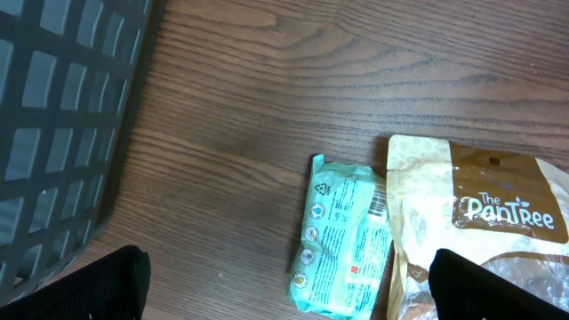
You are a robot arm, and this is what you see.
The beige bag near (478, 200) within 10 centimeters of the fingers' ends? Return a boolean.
False
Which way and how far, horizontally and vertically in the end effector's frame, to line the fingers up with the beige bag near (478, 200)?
Right: 13.4 centimeters and down: 3.9 centimeters.
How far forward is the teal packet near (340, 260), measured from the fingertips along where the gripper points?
Around 9.8 centimeters.
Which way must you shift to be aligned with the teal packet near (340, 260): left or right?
Right.
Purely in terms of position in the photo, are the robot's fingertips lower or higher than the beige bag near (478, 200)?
Lower.
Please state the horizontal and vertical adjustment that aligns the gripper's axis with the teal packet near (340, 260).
Right: 4.4 centimeters and down: 9.8 centimeters.
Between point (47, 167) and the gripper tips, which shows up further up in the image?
Point (47, 167).
